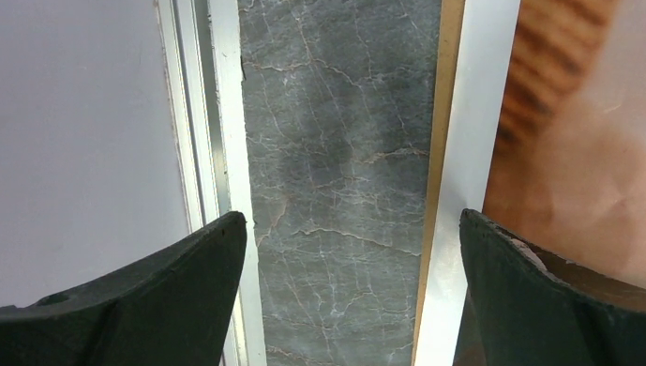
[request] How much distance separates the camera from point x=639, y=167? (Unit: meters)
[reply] 0.118 meters
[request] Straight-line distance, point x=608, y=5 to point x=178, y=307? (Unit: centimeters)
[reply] 13.9 centimeters
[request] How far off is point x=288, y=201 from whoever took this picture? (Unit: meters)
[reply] 0.181 meters
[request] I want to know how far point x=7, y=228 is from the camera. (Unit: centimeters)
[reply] 18.1 centimeters
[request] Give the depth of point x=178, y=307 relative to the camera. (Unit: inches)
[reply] 3.8 inches
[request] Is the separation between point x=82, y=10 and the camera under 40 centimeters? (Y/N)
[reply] Y
